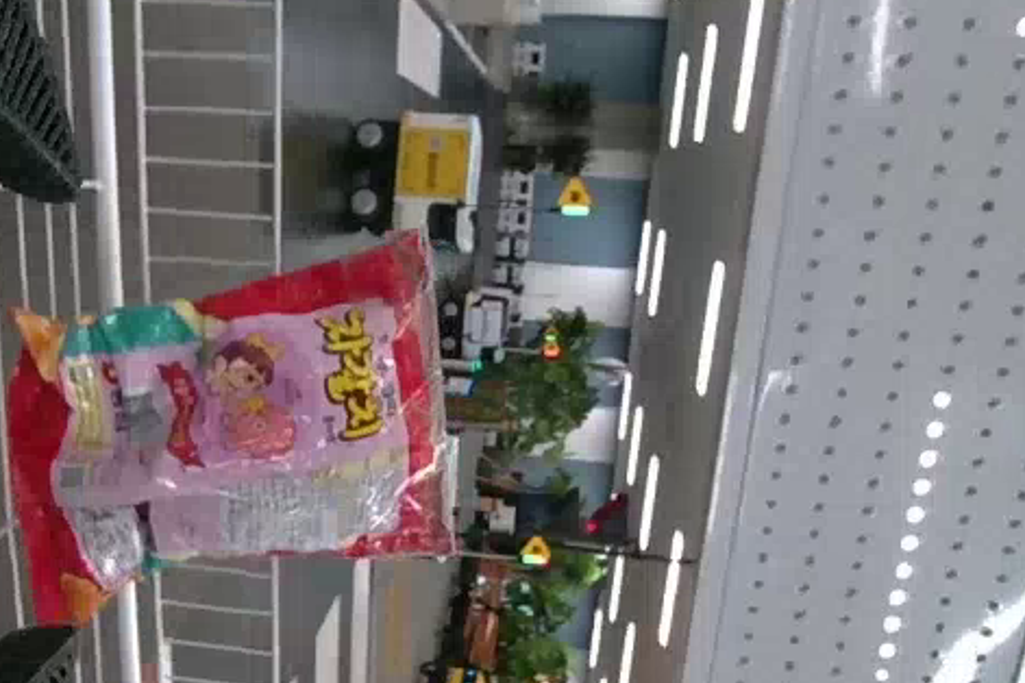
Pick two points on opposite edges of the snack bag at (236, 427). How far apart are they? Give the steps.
Real size: about 21.2 cm
Edges: (14, 468), (438, 391)
Size in pixels = sqrt((438 - 14)^2 + (468 - 391)^2) = 431 px
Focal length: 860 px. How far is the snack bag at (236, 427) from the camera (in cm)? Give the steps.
Distance from the camera = focal length * real size / size in pixels = 860 * 21.2 / 431 = 42.3 cm
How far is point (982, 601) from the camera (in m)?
0.46
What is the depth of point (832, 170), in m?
0.41
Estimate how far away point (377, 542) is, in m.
0.47
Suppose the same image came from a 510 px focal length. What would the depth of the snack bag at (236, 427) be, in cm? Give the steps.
Distance from the camera = focal length * real size / size in pixels = 510 * 21.2 / 431 = 25.1 cm
